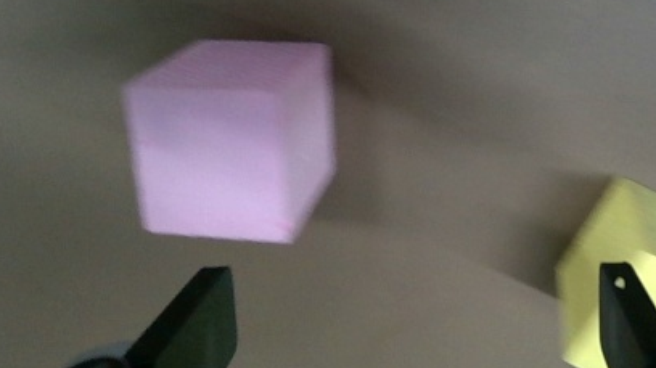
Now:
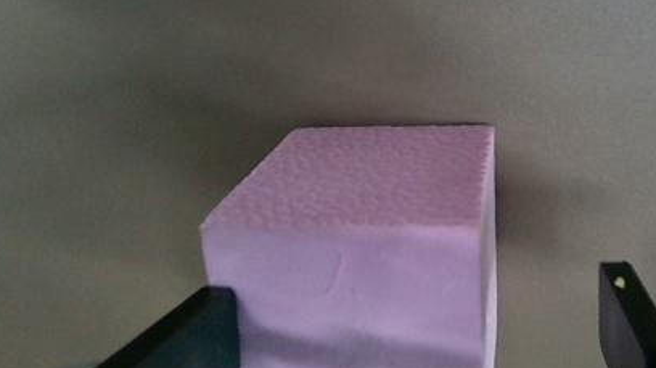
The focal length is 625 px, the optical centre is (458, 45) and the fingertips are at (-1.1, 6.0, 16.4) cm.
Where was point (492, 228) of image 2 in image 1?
[321, 98]
